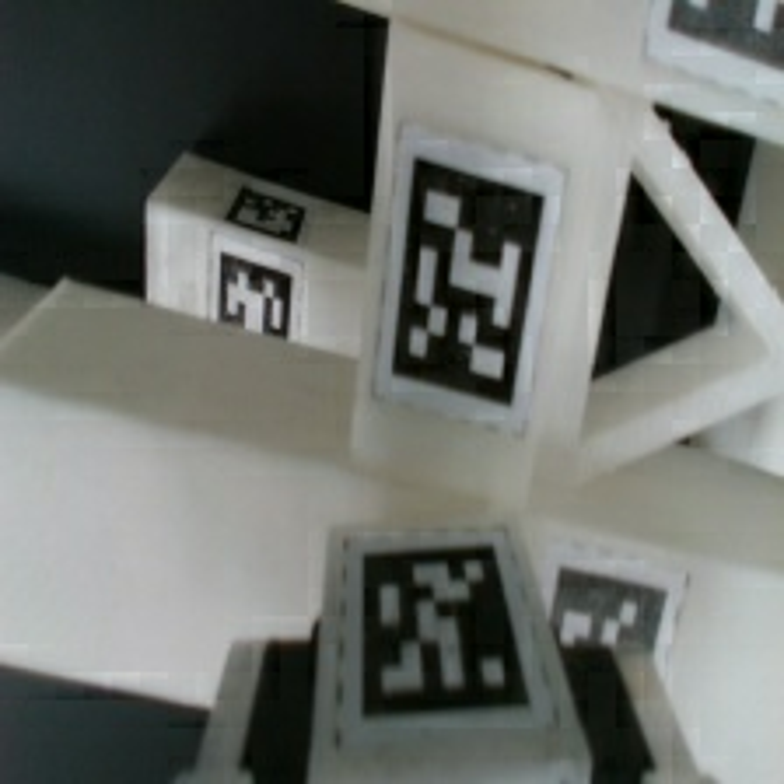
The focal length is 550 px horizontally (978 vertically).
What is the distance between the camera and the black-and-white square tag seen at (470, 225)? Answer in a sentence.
The range from the camera to the black-and-white square tag seen at (470, 225) is 8.5 centimeters.
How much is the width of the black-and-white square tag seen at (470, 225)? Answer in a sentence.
To fit around the black-and-white square tag seen at (470, 225), the fingers should spread 2.5 centimeters.
